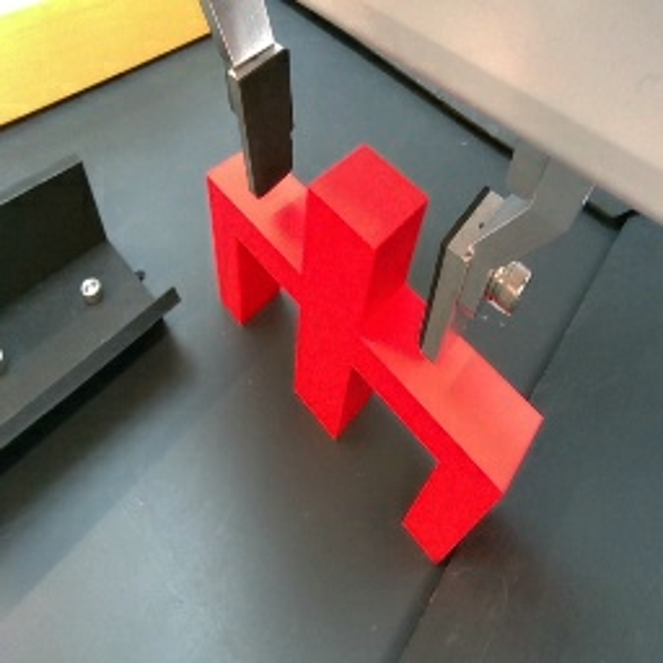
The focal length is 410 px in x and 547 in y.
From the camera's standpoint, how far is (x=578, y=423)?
7.42 inches

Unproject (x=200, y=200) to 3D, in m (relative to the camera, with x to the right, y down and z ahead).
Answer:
(-0.084, -0.066, 0.274)

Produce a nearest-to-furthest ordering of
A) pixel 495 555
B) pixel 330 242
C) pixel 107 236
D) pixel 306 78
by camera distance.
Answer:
1. pixel 330 242
2. pixel 495 555
3. pixel 107 236
4. pixel 306 78

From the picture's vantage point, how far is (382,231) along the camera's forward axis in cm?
12.8

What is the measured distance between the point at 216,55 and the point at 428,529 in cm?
34.6

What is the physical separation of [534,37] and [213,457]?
17.5cm

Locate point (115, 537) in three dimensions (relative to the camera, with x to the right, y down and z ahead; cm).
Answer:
(-9.0, 6.6, 17.2)

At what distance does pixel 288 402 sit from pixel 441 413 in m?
0.093

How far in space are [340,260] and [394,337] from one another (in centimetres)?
3.2

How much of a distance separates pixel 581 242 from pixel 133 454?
1.024 feet

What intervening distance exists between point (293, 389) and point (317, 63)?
26.4 centimetres

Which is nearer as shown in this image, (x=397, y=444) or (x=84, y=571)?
(x=84, y=571)

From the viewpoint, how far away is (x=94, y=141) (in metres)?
0.292

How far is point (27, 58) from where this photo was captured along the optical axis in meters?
0.278

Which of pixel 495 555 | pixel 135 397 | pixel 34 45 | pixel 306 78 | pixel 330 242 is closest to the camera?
pixel 330 242

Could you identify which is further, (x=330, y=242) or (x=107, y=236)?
(x=107, y=236)

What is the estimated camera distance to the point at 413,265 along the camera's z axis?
26.6 cm

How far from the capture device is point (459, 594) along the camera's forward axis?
0.160m

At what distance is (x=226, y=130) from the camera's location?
0.313 metres

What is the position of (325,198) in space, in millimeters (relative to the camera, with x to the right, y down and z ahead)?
(0, -33, 133)

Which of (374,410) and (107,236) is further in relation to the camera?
(107,236)

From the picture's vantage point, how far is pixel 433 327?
5.28 inches

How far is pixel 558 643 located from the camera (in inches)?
5.15
